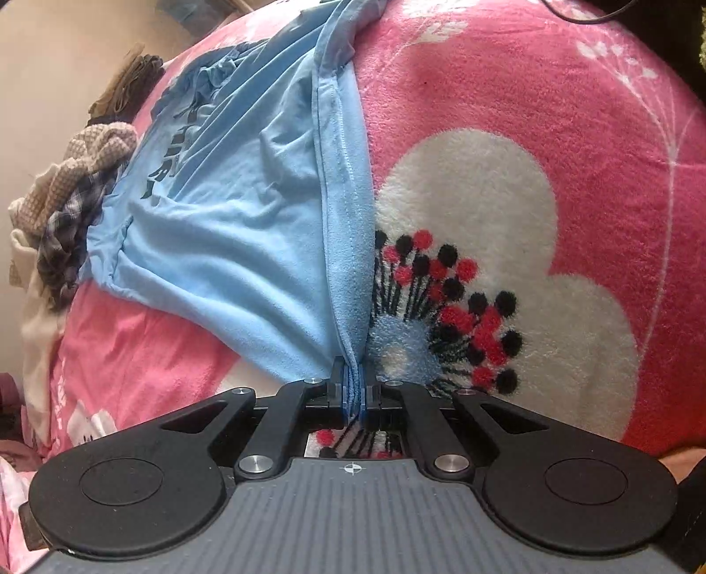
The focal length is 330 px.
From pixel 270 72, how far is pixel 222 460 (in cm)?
34.1

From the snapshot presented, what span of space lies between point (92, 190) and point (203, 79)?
0.280m

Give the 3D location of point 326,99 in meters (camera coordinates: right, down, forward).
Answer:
(-0.021, -0.145, 0.223)

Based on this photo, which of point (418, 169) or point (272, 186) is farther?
point (272, 186)

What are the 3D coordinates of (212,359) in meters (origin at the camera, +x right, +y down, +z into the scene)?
(-0.099, 0.049, 0.213)

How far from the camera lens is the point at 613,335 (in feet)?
0.400

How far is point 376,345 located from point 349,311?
0.99 inches

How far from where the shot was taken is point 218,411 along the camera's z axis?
0.275ft

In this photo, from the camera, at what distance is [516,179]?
0.161m

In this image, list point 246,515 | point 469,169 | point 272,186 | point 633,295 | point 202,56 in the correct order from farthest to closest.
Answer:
1. point 202,56
2. point 272,186
3. point 469,169
4. point 633,295
5. point 246,515

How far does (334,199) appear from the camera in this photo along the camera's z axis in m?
0.194

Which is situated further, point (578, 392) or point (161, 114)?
point (161, 114)

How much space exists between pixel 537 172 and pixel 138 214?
1.365ft

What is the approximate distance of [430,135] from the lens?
0.619 ft

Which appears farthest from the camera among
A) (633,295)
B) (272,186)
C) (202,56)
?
(202,56)

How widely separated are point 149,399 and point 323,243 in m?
0.197

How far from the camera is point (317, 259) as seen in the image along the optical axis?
202mm

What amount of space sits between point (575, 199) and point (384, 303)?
0.395ft

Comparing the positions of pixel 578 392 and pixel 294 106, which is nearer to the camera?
pixel 578 392

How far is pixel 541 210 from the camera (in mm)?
152

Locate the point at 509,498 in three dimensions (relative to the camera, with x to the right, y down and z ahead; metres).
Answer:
(0.029, 0.039, 0.048)

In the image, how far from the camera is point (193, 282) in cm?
24.1

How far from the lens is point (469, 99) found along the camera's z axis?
18.1 cm
